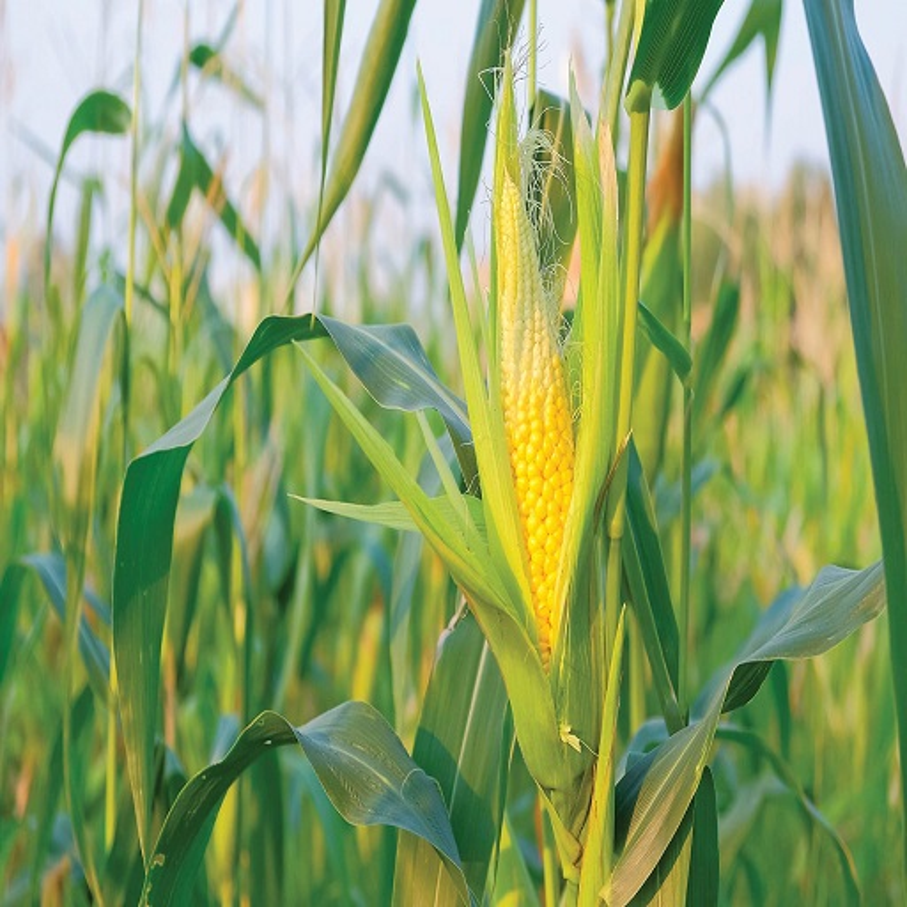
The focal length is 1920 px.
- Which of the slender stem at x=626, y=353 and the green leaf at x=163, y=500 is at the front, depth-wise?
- the slender stem
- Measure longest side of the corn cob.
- roughly 7.2 inches
